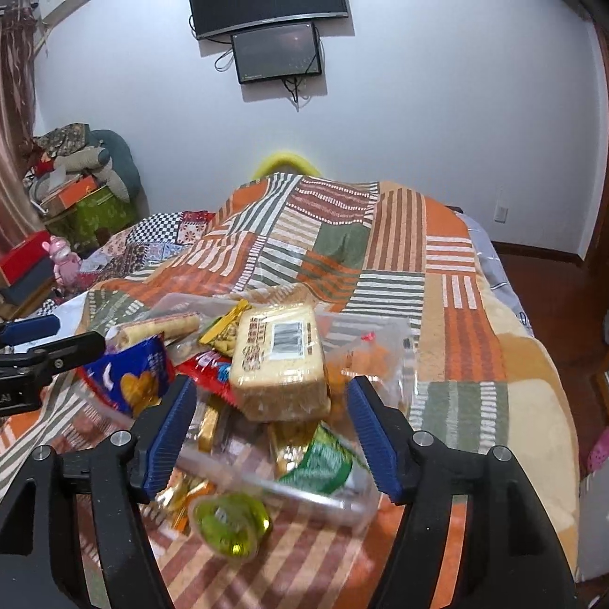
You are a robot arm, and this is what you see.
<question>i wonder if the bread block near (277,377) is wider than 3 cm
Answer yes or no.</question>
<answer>yes</answer>
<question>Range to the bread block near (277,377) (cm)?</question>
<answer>16 cm</answer>
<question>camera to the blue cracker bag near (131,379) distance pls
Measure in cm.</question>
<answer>19 cm</answer>
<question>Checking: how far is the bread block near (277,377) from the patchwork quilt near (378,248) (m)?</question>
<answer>0.47 m</answer>
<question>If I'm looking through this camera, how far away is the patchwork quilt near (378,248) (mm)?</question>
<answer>548 mm</answer>
